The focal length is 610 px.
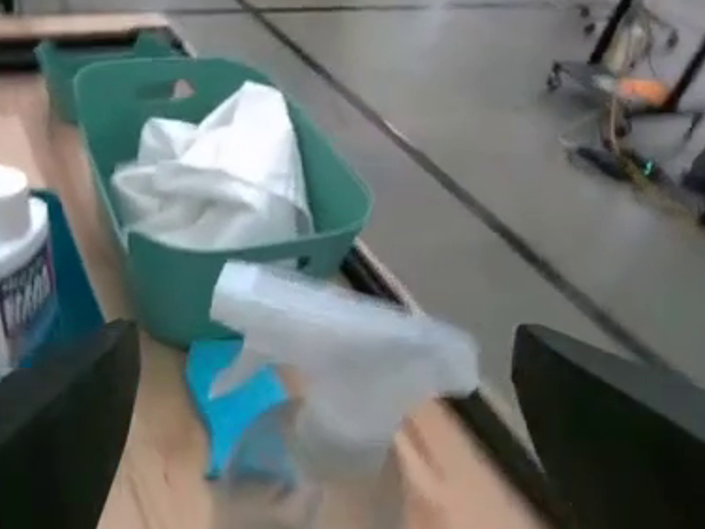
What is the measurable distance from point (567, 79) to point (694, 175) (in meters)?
0.959

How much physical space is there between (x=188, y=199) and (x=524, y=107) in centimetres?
298.0

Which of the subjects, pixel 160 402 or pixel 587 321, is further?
pixel 587 321

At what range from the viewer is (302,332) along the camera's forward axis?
168 millimetres

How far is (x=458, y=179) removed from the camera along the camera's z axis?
2.502 metres

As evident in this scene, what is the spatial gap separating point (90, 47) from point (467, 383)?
0.773 meters

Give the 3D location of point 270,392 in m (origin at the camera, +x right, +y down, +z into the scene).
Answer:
(-0.059, 0.091, 0.436)

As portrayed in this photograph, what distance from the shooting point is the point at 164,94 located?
0.600 m

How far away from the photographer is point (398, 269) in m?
1.977

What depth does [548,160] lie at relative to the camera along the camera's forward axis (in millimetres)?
2828

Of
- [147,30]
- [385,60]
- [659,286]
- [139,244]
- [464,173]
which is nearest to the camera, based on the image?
[139,244]

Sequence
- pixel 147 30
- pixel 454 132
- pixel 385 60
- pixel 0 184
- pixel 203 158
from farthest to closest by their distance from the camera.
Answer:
pixel 385 60 > pixel 454 132 > pixel 147 30 > pixel 203 158 > pixel 0 184

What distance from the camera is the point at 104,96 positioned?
0.540 metres

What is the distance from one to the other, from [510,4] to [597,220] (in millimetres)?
2606

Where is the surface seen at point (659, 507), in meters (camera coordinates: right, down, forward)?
(0.036, 0.029, 0.079)

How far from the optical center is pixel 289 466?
22.1cm

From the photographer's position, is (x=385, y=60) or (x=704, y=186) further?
(x=385, y=60)

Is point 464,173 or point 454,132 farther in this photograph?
point 454,132

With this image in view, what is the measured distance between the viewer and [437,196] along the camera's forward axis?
2378mm

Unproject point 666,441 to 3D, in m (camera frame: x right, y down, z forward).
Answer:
(0.036, 0.020, 0.076)

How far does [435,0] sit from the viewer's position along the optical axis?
423.5cm

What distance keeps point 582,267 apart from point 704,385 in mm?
519

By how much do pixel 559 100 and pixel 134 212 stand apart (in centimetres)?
325.6
